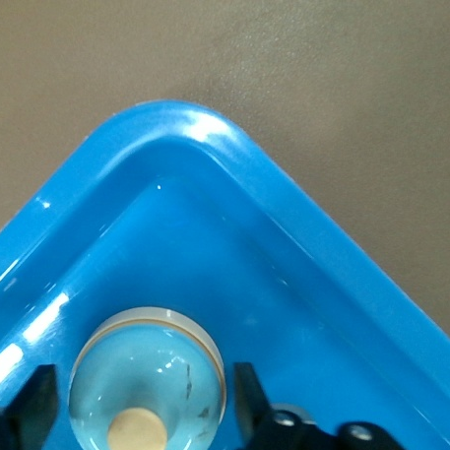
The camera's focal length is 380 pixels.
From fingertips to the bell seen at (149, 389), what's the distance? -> Estimated at 1.3 inches.
